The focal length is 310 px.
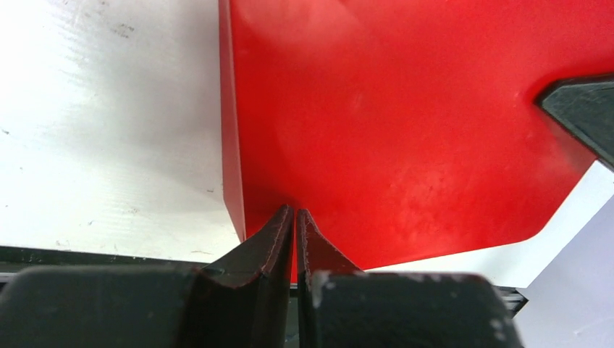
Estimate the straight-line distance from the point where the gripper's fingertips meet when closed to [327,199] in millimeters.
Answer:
19

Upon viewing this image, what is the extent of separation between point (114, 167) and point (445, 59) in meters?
0.181

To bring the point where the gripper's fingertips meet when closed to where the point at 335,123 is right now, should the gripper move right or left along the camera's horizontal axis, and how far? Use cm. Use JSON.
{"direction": "right", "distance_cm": 1.8}

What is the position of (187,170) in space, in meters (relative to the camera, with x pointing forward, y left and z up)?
(0.198, 0.075, 0.005)

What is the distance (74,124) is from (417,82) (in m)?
0.169

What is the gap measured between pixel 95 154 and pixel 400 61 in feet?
0.535

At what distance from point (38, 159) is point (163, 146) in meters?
0.060

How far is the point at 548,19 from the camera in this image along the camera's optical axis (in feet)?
0.445

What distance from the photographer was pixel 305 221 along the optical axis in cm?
12.0

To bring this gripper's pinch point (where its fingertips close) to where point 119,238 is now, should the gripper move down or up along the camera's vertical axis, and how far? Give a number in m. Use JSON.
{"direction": "down", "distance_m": 0.023}

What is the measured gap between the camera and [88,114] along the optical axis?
15.9 cm

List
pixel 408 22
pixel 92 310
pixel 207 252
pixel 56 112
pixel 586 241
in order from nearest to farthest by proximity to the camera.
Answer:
pixel 92 310
pixel 408 22
pixel 56 112
pixel 207 252
pixel 586 241

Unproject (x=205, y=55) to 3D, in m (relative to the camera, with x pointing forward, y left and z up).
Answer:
(0.168, 0.054, 0.066)

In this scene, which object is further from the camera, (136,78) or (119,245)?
(119,245)

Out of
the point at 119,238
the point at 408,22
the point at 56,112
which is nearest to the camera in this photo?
the point at 408,22

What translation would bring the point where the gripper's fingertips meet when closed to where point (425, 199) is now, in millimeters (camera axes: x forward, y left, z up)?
(25, -72, 5)

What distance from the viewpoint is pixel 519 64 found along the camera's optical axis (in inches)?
5.65

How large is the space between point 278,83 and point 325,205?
66 millimetres

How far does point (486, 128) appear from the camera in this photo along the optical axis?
0.159 meters

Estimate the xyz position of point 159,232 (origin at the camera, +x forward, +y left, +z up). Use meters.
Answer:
(0.213, 0.099, -0.037)

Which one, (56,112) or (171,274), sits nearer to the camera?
(171,274)

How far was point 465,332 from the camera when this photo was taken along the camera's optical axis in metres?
0.029

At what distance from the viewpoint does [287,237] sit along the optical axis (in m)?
0.117

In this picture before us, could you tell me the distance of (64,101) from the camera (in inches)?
5.96

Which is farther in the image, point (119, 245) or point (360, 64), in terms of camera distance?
point (119, 245)

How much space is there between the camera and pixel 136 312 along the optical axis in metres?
0.031

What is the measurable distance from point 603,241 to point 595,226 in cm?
3.0
